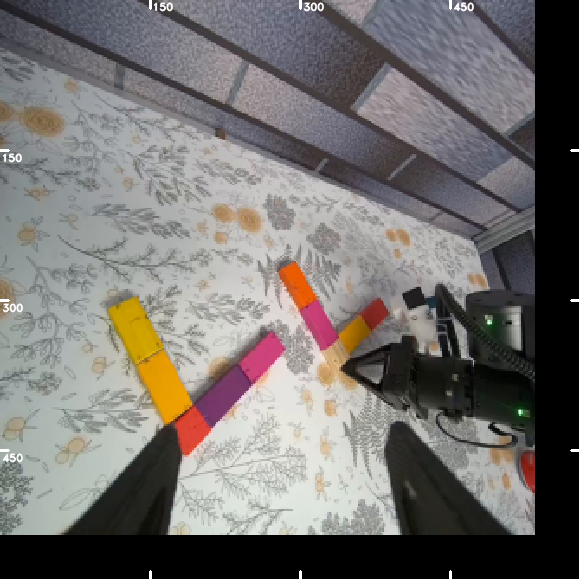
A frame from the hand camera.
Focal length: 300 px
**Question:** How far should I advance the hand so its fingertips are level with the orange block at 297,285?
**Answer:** 0.31 meters

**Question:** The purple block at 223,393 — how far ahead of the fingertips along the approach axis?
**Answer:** 0.16 meters

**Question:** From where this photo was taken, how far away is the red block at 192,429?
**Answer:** 0.29 meters

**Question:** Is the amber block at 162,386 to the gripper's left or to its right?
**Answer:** Left

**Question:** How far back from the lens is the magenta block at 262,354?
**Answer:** 0.36 meters

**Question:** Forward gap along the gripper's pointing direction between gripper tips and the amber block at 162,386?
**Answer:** 0.15 meters

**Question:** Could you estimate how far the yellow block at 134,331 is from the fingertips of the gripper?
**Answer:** 0.25 meters

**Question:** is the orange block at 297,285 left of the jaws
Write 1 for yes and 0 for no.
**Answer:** 0

